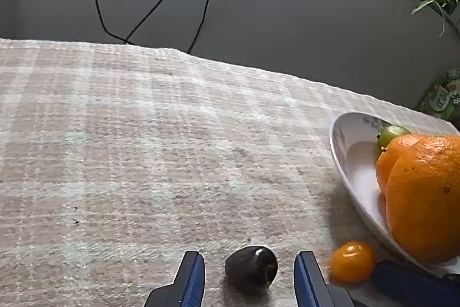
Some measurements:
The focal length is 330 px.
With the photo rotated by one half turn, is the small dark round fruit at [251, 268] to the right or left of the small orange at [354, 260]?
Right.
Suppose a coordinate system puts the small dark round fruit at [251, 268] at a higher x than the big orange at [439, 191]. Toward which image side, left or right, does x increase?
Left.
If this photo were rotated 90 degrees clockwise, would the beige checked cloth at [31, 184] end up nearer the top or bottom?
Top.
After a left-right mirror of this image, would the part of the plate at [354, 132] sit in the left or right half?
Left.
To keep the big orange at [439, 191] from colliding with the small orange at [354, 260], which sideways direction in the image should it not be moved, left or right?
Left.
